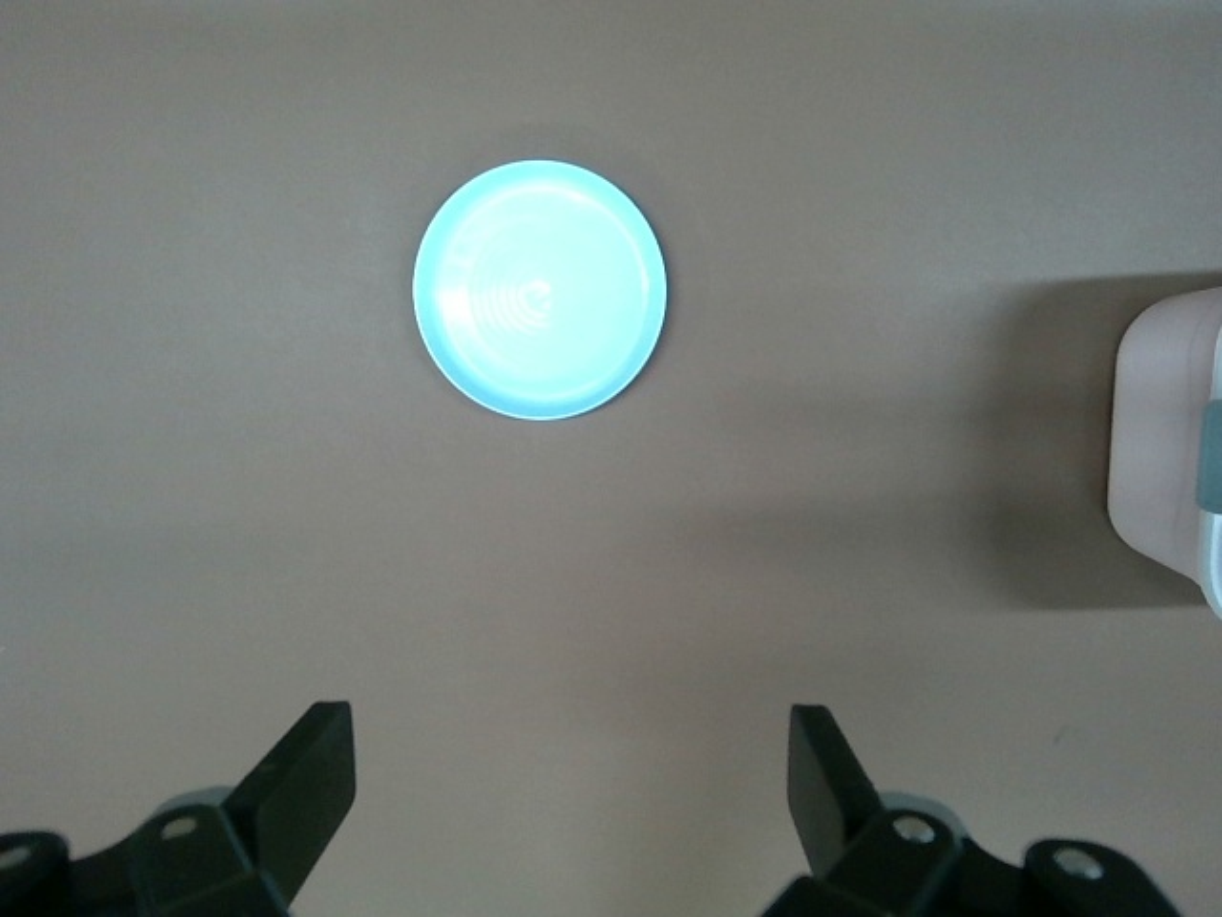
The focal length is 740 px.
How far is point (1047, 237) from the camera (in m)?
0.543
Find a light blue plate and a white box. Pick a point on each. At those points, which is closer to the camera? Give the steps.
Light blue plate: pixel (543, 291), depth ≈ 55.4 cm
White box: pixel (1169, 440), depth ≈ 47.5 cm
Comparison: 47.5 < 55.4
Closer to the camera: white box
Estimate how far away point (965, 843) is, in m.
0.109
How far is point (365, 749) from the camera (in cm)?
62.0
